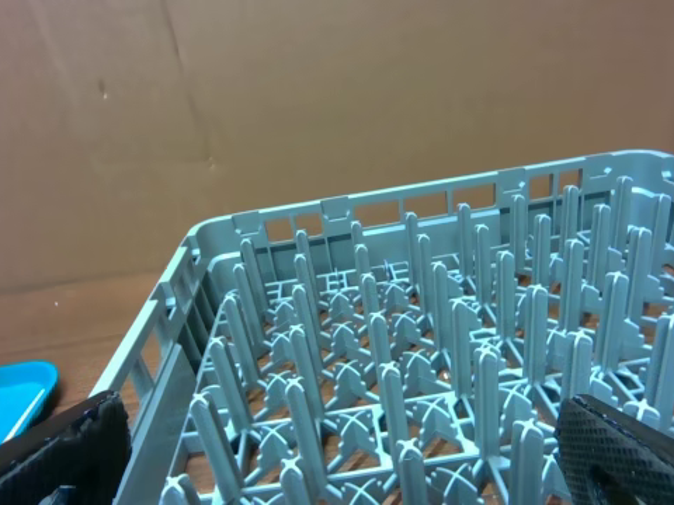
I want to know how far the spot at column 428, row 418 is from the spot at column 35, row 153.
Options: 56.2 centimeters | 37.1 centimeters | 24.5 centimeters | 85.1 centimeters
56.2 centimeters
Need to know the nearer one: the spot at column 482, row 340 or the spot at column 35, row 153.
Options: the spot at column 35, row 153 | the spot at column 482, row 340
the spot at column 482, row 340
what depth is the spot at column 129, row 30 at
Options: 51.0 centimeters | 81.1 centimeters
51.0 centimeters
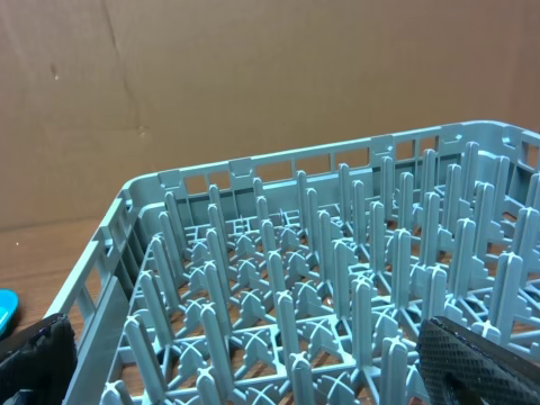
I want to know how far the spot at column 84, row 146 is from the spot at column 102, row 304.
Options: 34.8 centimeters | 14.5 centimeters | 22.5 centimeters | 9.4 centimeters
34.8 centimeters
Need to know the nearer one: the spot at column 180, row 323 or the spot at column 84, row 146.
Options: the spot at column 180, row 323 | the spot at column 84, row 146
the spot at column 180, row 323
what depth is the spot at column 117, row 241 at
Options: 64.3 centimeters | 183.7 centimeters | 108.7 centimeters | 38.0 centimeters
38.0 centimeters
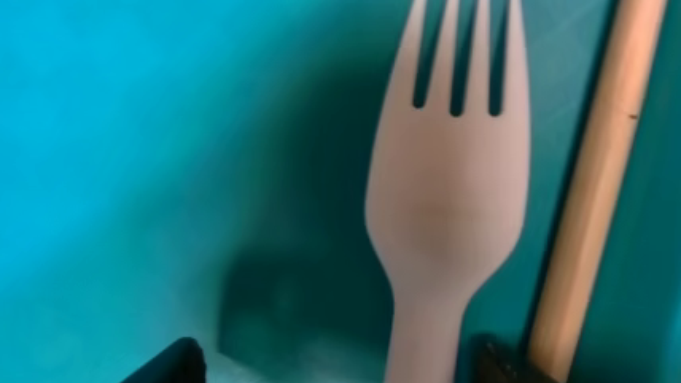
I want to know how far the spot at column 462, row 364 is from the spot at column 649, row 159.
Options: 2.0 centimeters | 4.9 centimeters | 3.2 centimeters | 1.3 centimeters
4.9 centimeters
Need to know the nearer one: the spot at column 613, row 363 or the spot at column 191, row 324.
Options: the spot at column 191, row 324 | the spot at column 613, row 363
the spot at column 613, row 363
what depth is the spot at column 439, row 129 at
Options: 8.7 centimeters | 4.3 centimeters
8.7 centimeters
